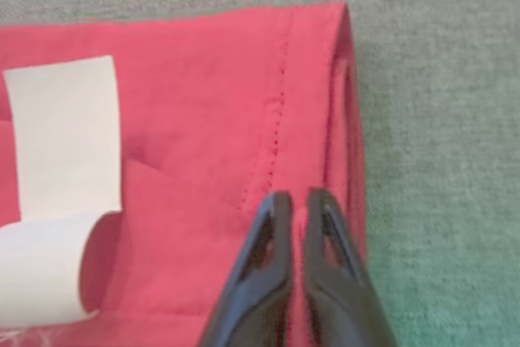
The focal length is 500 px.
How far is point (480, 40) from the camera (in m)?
0.135
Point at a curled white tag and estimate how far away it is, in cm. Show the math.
Position in the image: (59, 165)
Opposite edges: (28, 328), (77, 59)
Apparent size = √((77 - 28)² + (328 - 59)²) = 273 px
Physical size ≈ 6.0 cm
Distance = focal length · physical size / apparent size = 500 · 6.0 / 273 = 11.0 cm
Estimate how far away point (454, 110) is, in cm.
13.0
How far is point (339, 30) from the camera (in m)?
0.128
